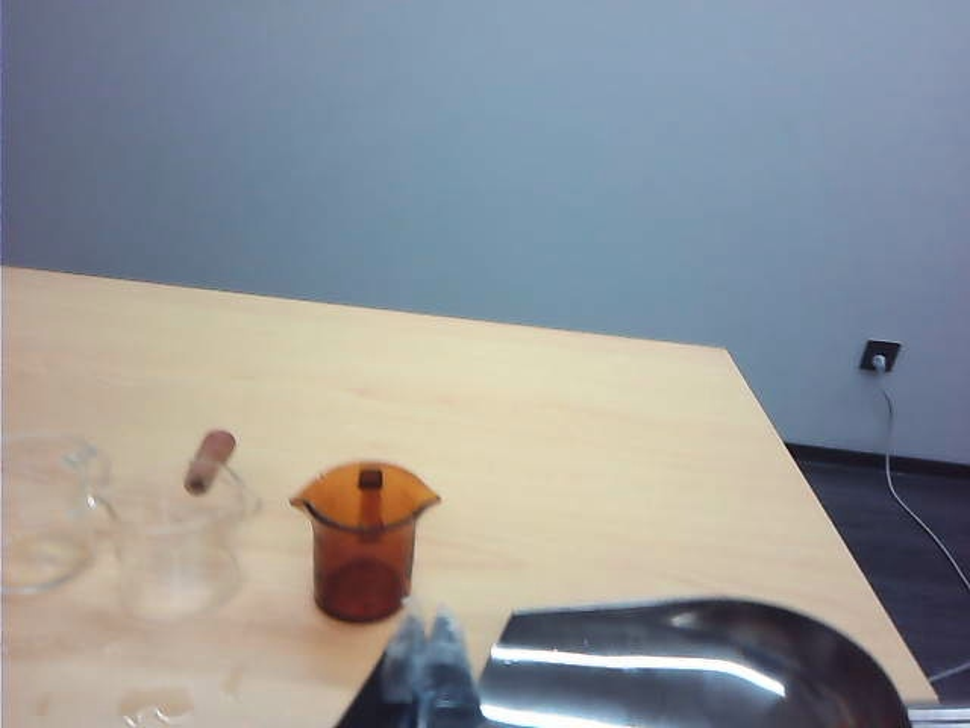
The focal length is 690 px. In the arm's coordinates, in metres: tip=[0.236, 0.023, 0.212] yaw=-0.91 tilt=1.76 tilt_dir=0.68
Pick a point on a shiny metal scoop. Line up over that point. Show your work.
Shiny metal scoop: at (688, 668)
Where the gripper would land: below the picture
Offset right in the picture ~ 0.105 m
Offset up in the picture ~ 0.160 m
Picture right, in the arm's axes = (cos(yaw), sin(yaw)) = (cos(-0.91), sin(-0.91)) = (0.614, -0.790)
Picture up, in the arm's axes = (-sin(yaw), cos(yaw)) = (0.790, 0.614)
Move = offset right * picture right + offset up * picture up = 0.105 * (0.614, -0.790) + 0.160 * (0.790, 0.614) = (0.191, 0.015) m
Target = tip + move = (0.236, 0.023) + (0.191, 0.015) = (0.427, 0.038) m
Length of the move = sqrt(0.191**2 + 0.015**2) = 0.192 m
Already lined up (within 0.02 m)? 0.192 >= 0.02, so no
